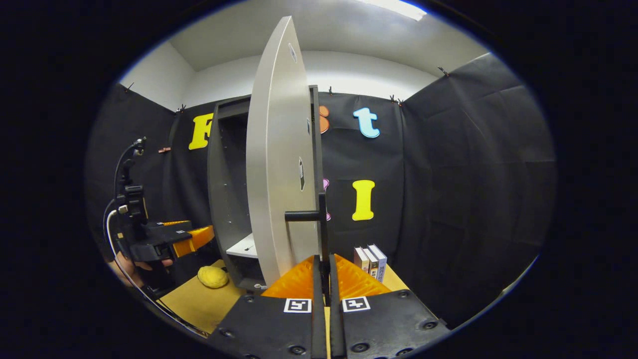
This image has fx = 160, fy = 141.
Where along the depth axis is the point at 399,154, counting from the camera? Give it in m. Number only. 1.057
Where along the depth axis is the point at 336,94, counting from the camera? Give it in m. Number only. 1.031
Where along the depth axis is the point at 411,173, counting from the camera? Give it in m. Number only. 0.974
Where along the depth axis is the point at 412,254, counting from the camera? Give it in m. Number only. 0.886
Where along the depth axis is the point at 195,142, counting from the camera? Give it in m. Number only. 0.822
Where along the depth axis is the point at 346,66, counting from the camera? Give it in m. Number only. 1.080
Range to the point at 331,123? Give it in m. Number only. 1.006
